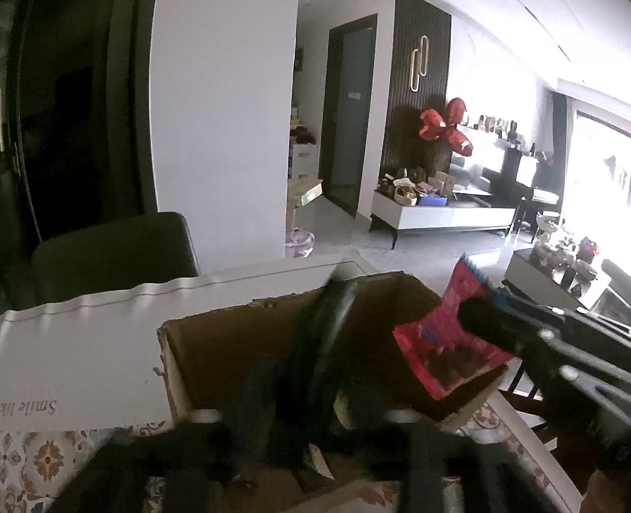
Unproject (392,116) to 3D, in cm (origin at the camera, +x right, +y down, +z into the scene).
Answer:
(65.1, -120.4, 220.2)

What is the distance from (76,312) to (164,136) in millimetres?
855

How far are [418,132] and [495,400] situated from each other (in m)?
2.529

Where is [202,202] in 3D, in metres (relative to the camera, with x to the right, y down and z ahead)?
(-0.494, -0.248, 1.195)

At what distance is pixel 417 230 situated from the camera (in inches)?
93.45

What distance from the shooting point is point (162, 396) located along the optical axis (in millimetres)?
284

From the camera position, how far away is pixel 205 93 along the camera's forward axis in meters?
0.976

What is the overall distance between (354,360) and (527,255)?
1974 millimetres

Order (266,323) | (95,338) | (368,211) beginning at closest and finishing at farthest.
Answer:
(266,323) → (95,338) → (368,211)

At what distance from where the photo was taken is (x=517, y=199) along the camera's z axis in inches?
114.62

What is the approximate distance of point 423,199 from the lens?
221.3cm

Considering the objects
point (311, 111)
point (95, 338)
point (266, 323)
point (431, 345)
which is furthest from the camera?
point (311, 111)

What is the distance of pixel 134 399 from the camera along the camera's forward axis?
0.270 m

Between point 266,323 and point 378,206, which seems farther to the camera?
point 378,206

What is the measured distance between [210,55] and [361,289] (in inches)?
45.41

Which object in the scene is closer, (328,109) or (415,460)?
(415,460)

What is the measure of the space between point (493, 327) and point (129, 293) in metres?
0.536

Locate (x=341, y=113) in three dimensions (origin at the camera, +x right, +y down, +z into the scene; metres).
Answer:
(0.302, -1.609, 2.958)

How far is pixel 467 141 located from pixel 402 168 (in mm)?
666

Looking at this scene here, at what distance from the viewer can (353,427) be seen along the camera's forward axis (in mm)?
74

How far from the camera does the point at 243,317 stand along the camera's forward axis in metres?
0.216

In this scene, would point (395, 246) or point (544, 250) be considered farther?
point (395, 246)

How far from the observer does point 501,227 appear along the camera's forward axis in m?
2.973
